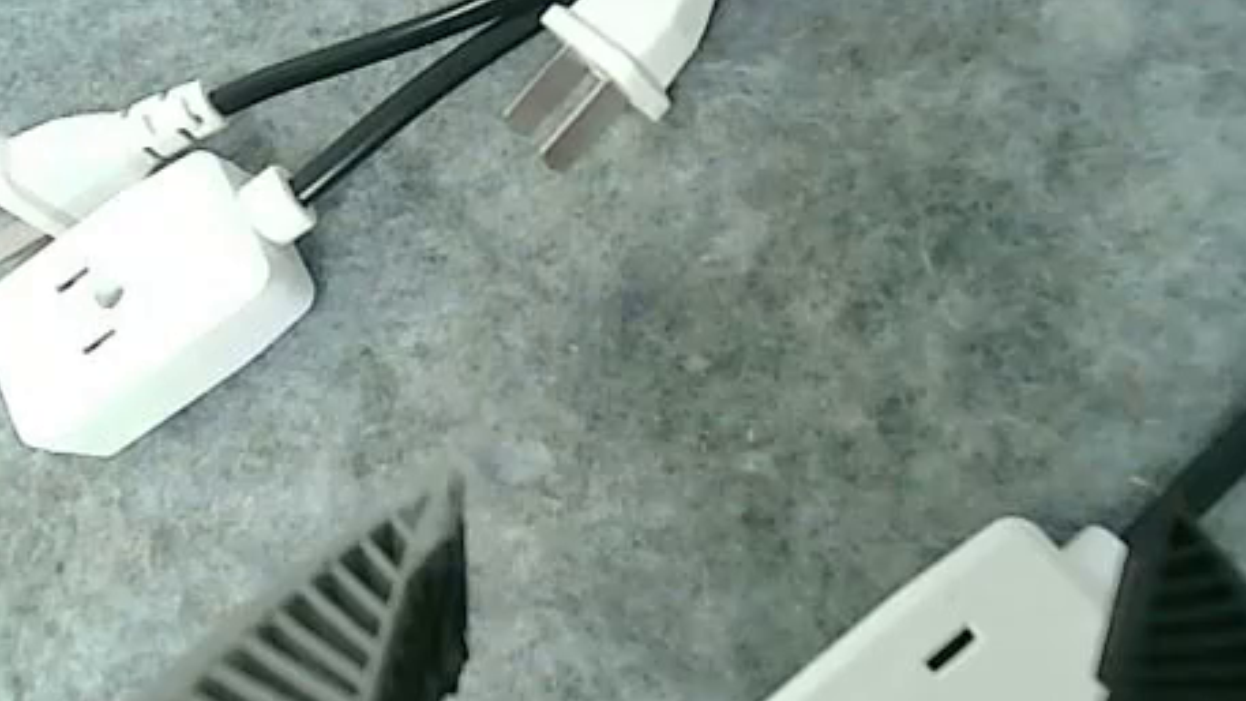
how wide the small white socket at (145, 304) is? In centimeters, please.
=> 3.3 centimeters
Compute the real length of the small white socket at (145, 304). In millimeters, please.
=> 55 millimeters
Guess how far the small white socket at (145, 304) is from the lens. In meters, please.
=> 0.187 meters
